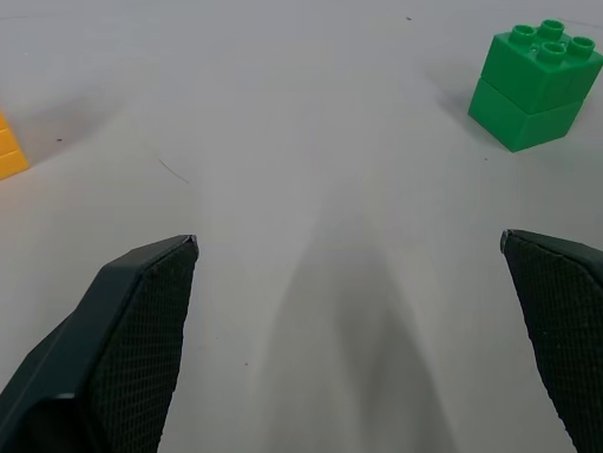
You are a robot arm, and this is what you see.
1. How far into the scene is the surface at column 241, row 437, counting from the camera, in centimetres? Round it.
11 centimetres.
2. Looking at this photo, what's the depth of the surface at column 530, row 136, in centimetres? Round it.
19 centimetres.
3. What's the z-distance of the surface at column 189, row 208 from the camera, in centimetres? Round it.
17 centimetres.
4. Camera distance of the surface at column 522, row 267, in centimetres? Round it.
9 centimetres.
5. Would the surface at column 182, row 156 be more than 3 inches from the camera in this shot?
Yes.
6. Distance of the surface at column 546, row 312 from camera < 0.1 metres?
Yes.
